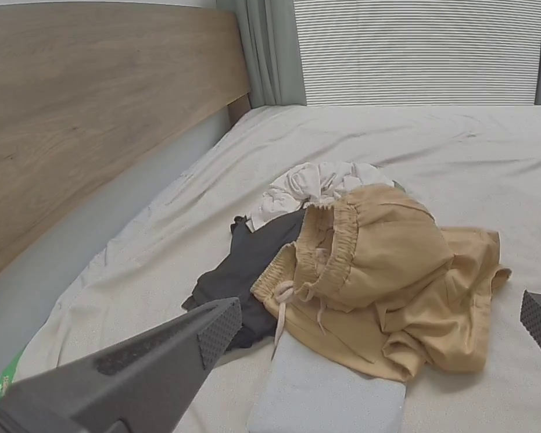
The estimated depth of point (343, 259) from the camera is 34.5cm.
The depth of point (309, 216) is 50.1cm.
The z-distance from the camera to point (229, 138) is 111.0cm.
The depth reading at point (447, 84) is 123.2cm.
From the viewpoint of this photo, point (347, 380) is 32.0cm away.
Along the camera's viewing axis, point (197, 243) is 61.2cm out.
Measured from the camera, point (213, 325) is 9.5cm away.
